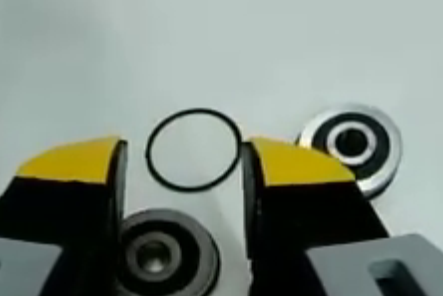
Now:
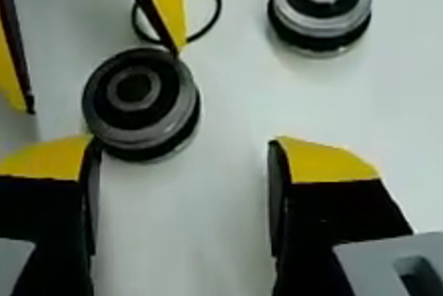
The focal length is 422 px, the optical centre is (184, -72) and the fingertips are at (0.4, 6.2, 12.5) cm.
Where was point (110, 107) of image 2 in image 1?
[131, 276]
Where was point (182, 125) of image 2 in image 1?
[203, 292]
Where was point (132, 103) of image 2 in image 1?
[153, 274]
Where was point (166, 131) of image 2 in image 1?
out of view
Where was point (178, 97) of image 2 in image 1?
[198, 267]
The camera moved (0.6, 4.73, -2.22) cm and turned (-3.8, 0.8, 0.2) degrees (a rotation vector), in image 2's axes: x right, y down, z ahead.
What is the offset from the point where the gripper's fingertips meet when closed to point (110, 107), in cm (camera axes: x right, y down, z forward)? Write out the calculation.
Match in image 1: (131, 276)
Lens distortion: too large to triangulate
Depth by eye ≈ 13.6 cm
Right of the camera ≈ -2.6 cm
Down from the camera ≈ 6.2 cm
Offset = (right, down, depth) − fingertips = (-2.6, 6.2, 13.6) − (0.4, 6.2, 12.5) = (-3.0, 0.0, 1.1) cm
Would closing now pinch that exact spot? maybe
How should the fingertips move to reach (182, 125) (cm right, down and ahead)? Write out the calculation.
Match in image 1: (203, 292)
Lens distortion: too large to triangulate
Depth by eye ≈ 13.1 cm
Right of the camera ≈ -0.1 cm
Down from the camera ≈ 6.6 cm
Offset = (right, down, depth) − fingertips = (-0.1, 6.6, 13.1) − (0.4, 6.2, 12.5) = (-0.5, 0.4, 0.6) cm
Would closing now pinch that exact spot? maybe
